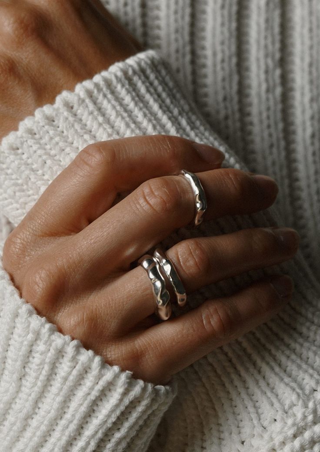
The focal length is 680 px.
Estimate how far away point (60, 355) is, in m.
0.211
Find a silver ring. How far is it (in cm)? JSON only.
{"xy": [157, 286], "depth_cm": 21.0}
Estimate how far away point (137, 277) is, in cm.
21.5
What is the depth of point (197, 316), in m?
0.220
